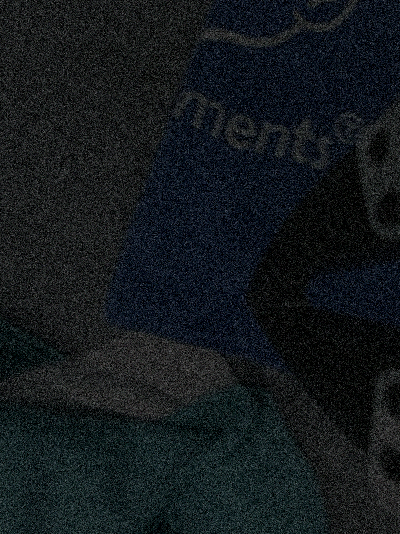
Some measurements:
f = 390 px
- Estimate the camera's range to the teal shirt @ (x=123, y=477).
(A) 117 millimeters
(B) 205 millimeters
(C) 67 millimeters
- (A)
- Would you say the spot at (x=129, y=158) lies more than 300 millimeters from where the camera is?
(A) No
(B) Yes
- (A)
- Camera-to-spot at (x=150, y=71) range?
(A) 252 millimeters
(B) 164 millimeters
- (B)
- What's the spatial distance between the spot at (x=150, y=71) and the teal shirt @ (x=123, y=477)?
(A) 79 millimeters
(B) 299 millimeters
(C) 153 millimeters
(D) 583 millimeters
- (C)
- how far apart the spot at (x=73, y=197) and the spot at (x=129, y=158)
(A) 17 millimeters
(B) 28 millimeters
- (B)
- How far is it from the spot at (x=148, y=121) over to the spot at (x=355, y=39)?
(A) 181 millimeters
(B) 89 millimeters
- (B)
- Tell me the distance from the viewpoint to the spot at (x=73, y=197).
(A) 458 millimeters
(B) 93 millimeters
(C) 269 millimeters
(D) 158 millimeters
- (D)
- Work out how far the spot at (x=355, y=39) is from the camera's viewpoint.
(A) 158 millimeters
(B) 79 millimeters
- (A)
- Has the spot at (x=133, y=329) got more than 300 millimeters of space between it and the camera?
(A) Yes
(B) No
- (B)
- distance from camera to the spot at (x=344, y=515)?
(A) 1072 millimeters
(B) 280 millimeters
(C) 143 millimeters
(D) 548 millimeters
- (C)
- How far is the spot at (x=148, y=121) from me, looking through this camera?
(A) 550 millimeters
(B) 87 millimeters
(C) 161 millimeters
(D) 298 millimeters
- (C)
